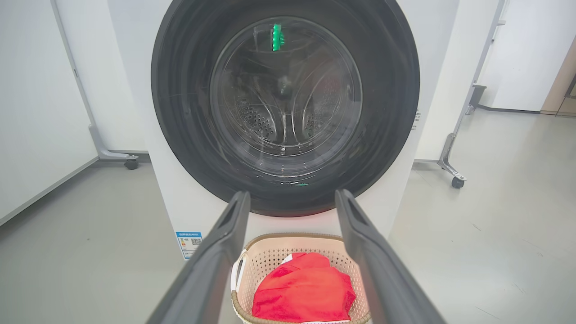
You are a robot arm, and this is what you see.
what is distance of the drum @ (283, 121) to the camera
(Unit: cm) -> 48.1 cm
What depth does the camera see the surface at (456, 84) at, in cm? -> 96.2 cm
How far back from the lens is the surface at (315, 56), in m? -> 0.406 m
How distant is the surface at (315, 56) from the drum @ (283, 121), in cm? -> 14.5 cm
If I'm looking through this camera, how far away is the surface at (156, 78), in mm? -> 346 mm
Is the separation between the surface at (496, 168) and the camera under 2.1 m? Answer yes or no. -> yes
